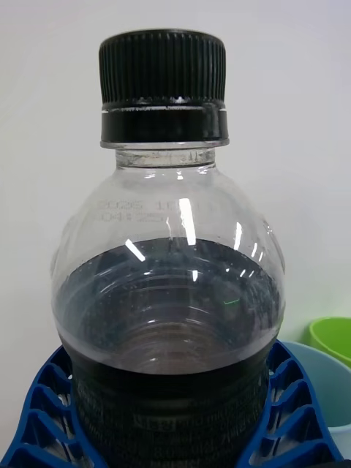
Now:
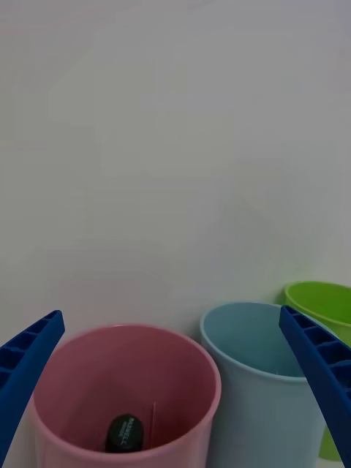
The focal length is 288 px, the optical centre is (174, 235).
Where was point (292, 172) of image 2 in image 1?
[311, 207]
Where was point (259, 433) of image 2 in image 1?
out of view
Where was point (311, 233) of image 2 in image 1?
[334, 266]
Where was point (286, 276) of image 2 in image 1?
[309, 309]
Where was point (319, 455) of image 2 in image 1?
out of view
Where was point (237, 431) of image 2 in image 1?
out of view
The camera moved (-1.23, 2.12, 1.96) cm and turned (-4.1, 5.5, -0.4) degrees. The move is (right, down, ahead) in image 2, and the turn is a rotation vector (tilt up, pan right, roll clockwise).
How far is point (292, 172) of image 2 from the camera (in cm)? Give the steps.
Same point in image 1: (311, 207)
Lens distortion: small
Corrected for the turn = (311, 207) rotated by (4.1, -5.5, 0.4) degrees = (280, 188)
Disparity in y = 188 − 172 = 16 px
Pixels from centre = 188 − 235 = -47 px
Depth = (focal length × move down − pixels from centre × move ahead) / disparity = (288 × 2.12 − (-47) × 1.96) / 16 = (610.56 − (-92.12)) / 16 = 702.68 / 16 = 43.9 cm
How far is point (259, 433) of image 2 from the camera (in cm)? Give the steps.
Same point in image 1: out of view, so can't triangulate
Depth by eye ≈ 29.1 cm
